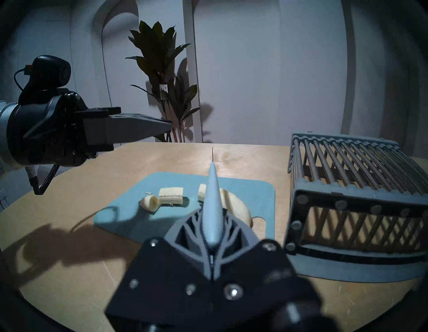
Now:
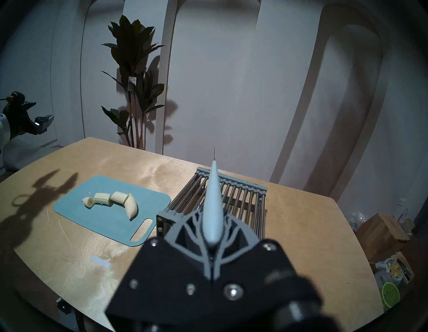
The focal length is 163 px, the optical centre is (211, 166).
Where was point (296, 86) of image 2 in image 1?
[339, 55]
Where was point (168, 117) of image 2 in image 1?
[205, 121]
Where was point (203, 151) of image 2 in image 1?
hidden
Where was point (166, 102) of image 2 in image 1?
[201, 107]
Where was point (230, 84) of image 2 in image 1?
[266, 70]
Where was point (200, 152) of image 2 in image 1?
hidden
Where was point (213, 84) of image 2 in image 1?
[247, 74]
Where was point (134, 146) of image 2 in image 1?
hidden
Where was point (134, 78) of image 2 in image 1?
[165, 86]
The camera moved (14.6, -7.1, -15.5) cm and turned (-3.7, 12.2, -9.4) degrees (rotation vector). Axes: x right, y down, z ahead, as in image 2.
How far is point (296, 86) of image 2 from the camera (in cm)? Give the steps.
Match in image 1: (339, 55)
Lens distortion: too large to triangulate
Estimated depth: about 128.5 cm
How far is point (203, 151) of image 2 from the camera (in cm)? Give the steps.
Match in image 1: hidden, so can't triangulate
Estimated depth: about 190.2 cm
